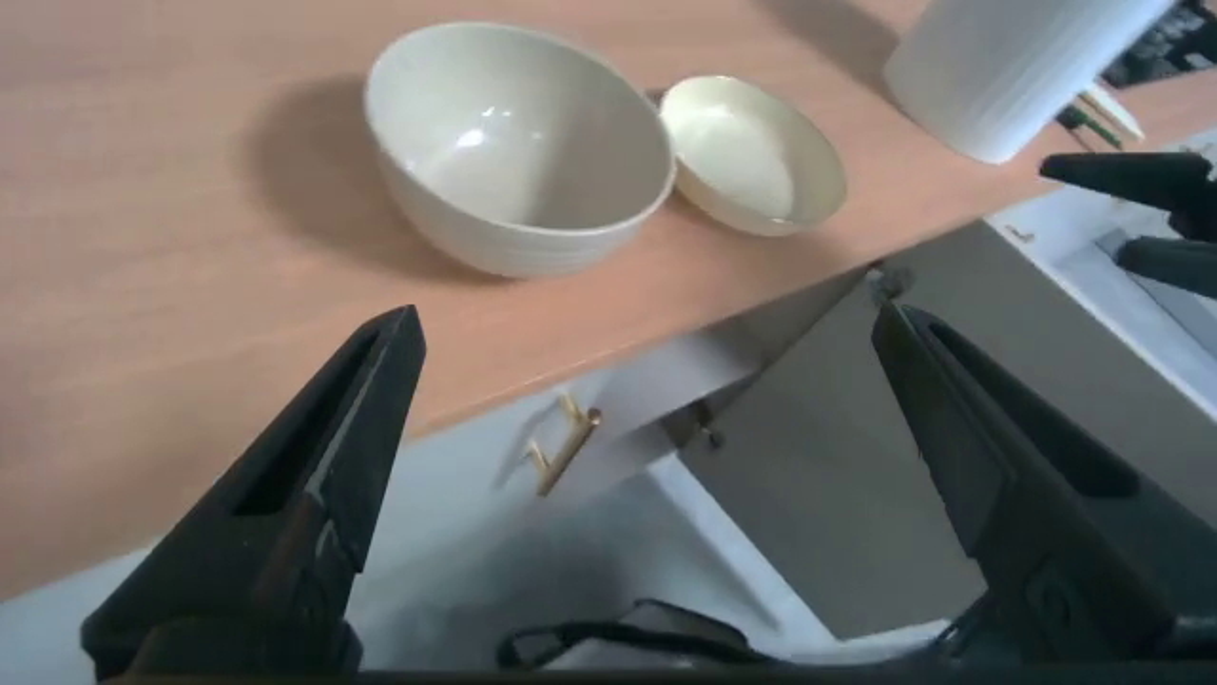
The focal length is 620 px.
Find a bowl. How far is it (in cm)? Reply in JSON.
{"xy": [518, 141], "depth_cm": 34.9}
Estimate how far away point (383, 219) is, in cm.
31.0
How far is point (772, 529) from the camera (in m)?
0.945
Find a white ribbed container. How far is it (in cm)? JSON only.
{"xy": [1006, 69], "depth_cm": 49.9}
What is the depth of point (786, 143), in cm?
46.1
